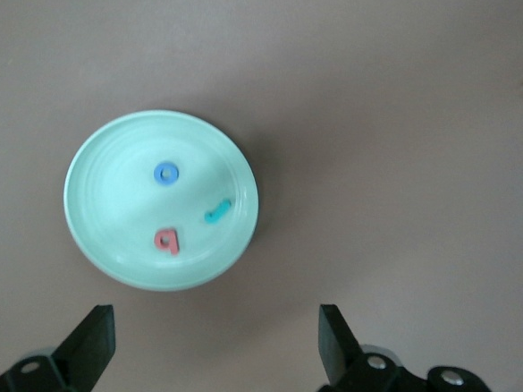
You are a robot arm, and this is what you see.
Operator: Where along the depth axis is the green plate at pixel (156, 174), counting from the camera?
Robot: About 14.5 inches.
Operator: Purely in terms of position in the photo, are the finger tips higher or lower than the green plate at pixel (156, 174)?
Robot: Lower.
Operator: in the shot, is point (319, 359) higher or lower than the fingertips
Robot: Lower.
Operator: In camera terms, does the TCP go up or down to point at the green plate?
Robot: Up.
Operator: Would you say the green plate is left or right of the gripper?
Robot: Left.
